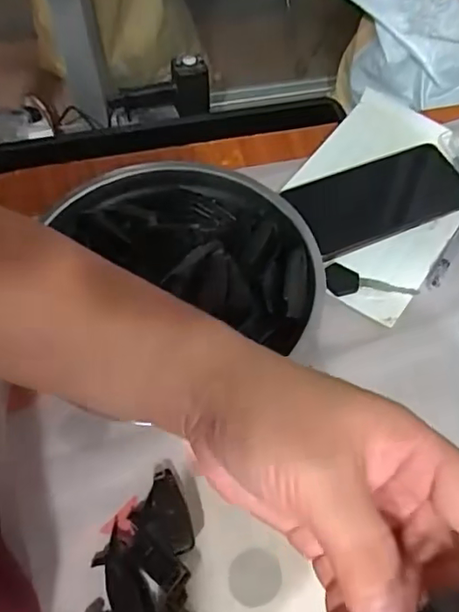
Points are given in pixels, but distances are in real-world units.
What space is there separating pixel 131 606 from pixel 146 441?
0.096 meters

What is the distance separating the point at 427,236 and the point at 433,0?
69.3 cm

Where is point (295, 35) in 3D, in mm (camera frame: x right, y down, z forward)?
(144, -581, 1189)

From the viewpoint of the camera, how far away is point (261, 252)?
39.0 cm

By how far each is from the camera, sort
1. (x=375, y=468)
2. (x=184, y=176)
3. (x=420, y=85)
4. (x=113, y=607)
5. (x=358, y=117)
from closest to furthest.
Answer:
(x=375, y=468), (x=113, y=607), (x=184, y=176), (x=358, y=117), (x=420, y=85)

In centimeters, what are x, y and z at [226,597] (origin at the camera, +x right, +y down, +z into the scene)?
(-0.1, 17.5, 34.0)

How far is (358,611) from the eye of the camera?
162 millimetres

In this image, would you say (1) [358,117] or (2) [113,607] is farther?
(1) [358,117]

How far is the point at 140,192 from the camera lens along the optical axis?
0.436 m

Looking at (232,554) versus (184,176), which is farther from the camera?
(184,176)

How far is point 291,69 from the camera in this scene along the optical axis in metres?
1.295

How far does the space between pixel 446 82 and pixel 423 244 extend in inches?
27.33

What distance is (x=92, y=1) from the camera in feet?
4.264

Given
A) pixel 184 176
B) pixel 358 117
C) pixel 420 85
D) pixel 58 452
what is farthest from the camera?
pixel 420 85

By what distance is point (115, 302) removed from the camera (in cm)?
23.7

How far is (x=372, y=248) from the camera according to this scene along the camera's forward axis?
1.496 ft

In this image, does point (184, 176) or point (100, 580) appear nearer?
point (100, 580)

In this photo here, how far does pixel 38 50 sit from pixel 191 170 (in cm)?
119.4

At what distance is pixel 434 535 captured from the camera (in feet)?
0.614

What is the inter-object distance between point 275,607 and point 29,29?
1472mm

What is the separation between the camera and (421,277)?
1.456 feet

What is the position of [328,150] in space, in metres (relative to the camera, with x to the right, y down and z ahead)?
(0.090, -0.142, 0.503)

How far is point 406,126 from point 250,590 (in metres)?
0.411
